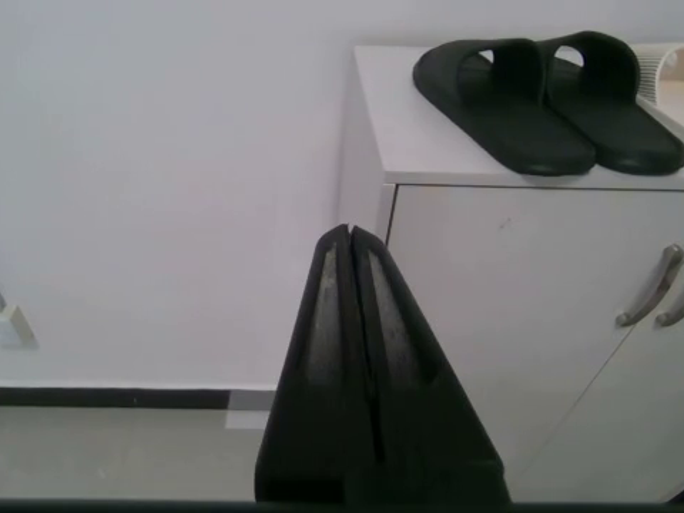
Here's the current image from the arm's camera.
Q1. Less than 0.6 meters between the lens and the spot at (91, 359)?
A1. No.

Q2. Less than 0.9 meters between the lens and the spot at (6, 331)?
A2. Yes.

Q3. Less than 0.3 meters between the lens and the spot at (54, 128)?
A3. No.

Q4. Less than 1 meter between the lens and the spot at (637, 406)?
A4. Yes.

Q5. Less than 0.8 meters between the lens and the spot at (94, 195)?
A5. Yes.

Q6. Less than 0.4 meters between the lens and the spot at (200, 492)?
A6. No.

